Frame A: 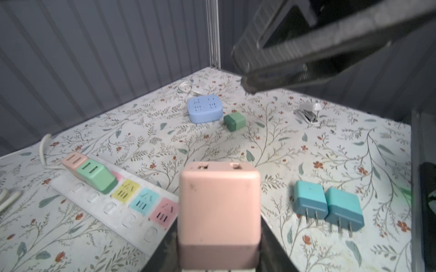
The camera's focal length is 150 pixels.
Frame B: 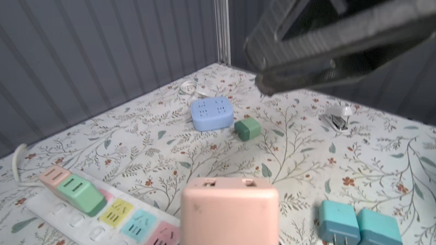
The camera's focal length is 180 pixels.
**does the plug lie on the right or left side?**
Right.

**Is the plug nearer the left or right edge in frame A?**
Right.

